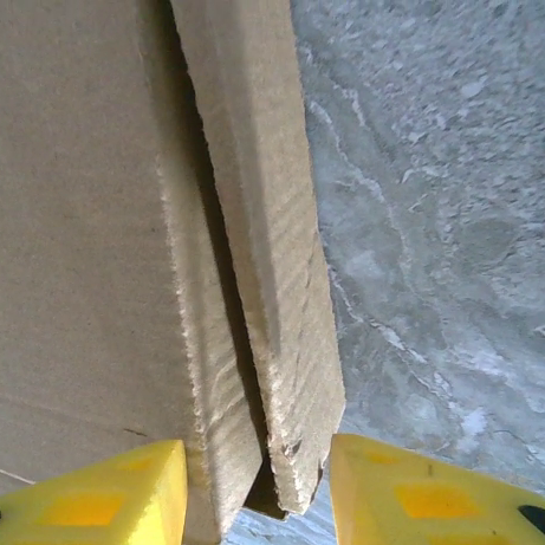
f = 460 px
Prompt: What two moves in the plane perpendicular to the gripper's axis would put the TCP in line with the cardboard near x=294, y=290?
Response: right: 0.008 metres, up: 0.026 metres

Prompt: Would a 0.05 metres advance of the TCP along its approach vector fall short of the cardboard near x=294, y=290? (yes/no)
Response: no

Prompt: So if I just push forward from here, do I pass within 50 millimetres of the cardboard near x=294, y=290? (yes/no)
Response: yes

